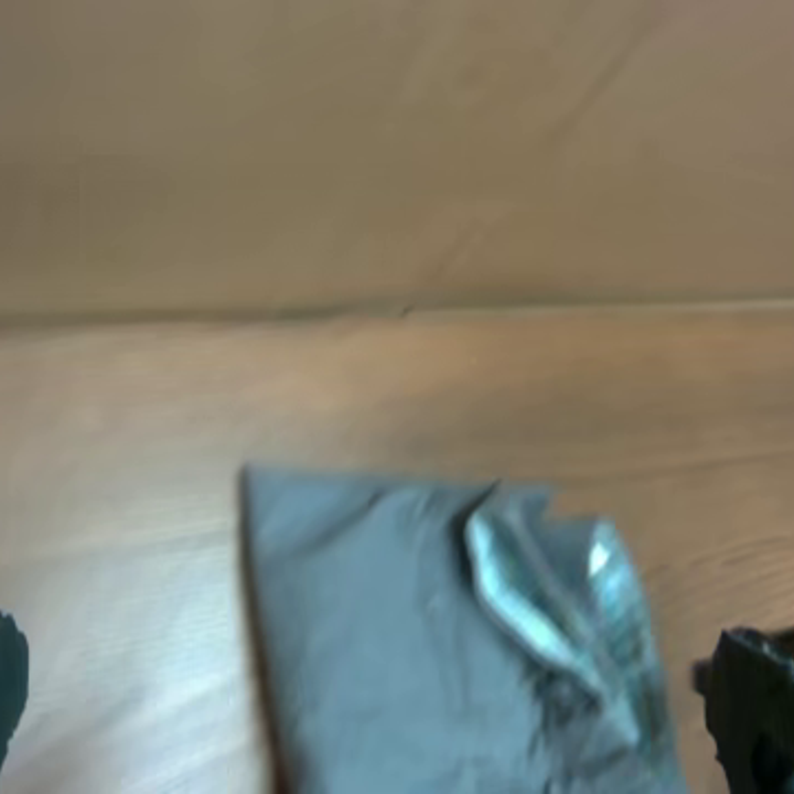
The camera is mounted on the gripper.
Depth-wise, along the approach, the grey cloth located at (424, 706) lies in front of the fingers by 0.243 m.
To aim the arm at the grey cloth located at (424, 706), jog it 0.033 m to the right and 0.294 m down.
